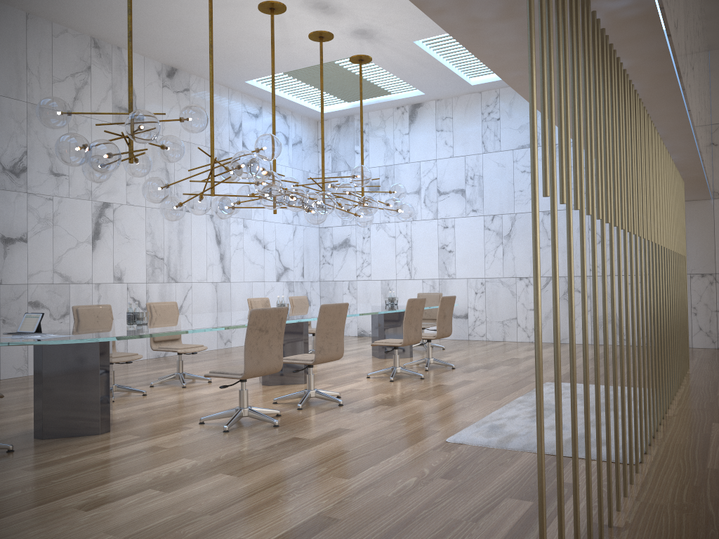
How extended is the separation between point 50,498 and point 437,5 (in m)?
3.35

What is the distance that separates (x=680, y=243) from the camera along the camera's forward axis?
732 cm

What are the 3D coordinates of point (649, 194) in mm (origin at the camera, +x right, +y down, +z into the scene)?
(2225, -578, 4772)

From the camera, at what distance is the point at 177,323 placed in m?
5.82

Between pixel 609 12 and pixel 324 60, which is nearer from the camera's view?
pixel 609 12

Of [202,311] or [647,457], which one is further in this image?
[202,311]

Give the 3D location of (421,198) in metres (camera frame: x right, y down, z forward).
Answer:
(1.31, -1.51, 13.17)

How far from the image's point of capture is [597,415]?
9.10 feet

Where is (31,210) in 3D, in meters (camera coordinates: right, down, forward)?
(-4.51, -0.81, 8.57)

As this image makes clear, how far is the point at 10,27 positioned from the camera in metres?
8.38

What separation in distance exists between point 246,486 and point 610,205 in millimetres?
2573

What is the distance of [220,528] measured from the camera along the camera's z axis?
3.04 meters

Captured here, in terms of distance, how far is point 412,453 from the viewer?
4.31m

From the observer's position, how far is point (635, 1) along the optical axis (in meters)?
2.95

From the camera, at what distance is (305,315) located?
701 cm

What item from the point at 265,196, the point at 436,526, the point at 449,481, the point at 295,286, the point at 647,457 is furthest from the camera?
the point at 295,286

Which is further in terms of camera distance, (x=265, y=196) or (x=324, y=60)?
(x=324, y=60)

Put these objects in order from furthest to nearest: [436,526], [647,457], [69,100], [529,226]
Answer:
[529,226] → [69,100] → [647,457] → [436,526]

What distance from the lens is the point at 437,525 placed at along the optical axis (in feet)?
9.95

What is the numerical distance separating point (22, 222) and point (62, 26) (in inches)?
117

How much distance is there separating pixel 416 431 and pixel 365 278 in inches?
353

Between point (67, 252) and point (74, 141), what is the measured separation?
4370 millimetres

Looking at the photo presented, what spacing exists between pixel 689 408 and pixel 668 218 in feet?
5.88
